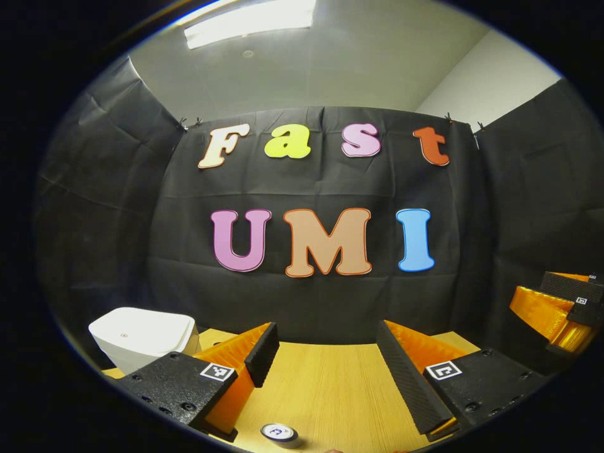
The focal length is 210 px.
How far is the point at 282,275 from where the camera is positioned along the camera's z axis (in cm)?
80.7

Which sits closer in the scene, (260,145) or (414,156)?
(414,156)

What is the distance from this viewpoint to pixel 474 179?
624mm

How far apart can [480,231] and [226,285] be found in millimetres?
1165

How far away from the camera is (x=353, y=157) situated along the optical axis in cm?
81.1

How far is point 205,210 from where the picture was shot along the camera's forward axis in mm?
904

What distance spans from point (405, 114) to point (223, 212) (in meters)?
1.071

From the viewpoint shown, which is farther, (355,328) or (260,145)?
(260,145)

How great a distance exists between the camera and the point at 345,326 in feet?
2.390

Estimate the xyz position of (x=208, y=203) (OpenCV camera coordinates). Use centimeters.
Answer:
(-46.6, -12.7, 90.7)

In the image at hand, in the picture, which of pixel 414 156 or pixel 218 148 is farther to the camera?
pixel 218 148

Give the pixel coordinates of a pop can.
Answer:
[279, 431]

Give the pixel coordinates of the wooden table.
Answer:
[329, 389]

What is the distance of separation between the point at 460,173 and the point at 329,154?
2.026ft

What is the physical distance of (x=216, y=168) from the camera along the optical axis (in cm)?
93.2

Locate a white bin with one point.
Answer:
(140, 336)

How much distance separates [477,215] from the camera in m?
0.608

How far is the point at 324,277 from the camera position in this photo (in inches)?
30.54

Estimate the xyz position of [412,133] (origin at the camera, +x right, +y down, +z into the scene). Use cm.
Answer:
(51.6, -52.3, 75.7)

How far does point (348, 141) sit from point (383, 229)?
18.92 inches
